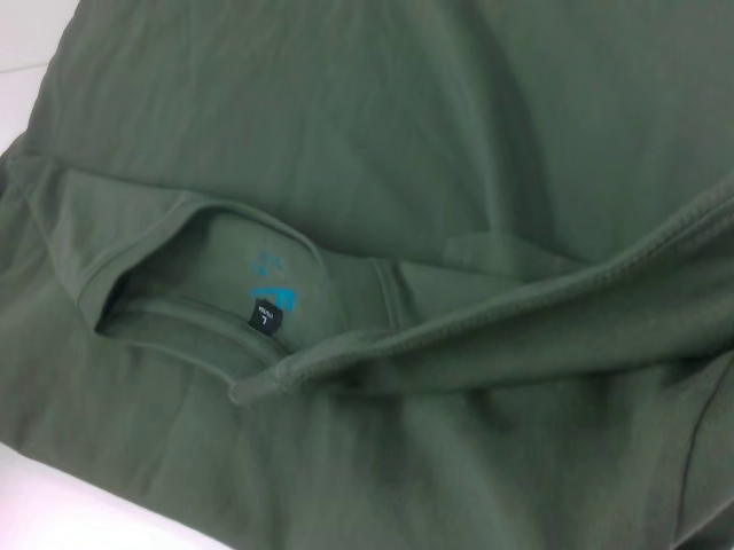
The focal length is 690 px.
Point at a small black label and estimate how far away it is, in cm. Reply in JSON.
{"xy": [266, 320], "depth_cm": 33.3}
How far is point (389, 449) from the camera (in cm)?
27.5
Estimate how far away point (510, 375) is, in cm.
26.2
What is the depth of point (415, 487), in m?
0.26
